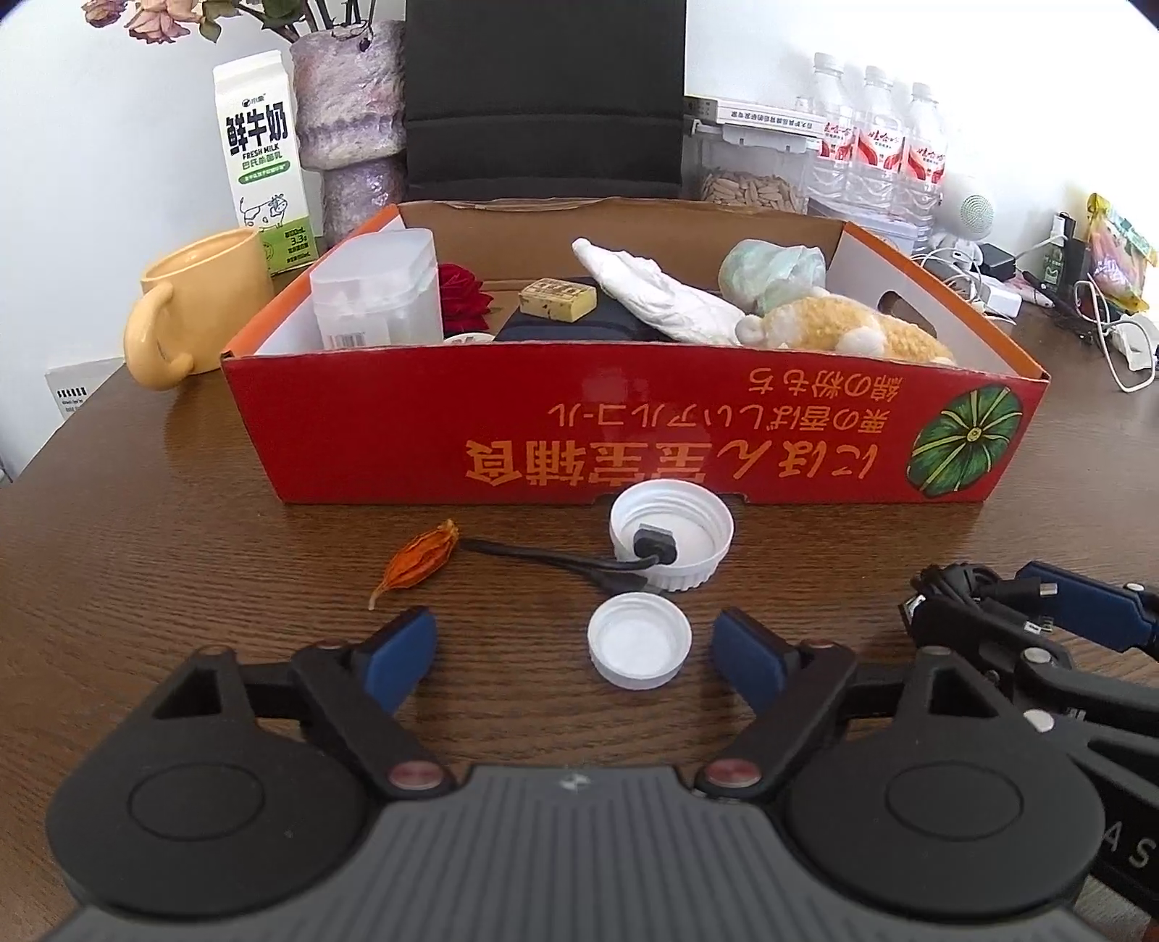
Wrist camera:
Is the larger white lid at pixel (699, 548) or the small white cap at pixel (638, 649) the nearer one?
small white cap
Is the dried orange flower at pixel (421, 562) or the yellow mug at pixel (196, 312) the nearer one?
dried orange flower
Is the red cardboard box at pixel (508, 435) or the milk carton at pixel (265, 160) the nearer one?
red cardboard box
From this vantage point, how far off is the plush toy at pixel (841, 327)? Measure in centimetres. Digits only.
18.4
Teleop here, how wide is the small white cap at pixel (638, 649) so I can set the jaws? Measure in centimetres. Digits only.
3.0
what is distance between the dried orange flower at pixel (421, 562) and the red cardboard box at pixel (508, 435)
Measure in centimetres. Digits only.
5.1
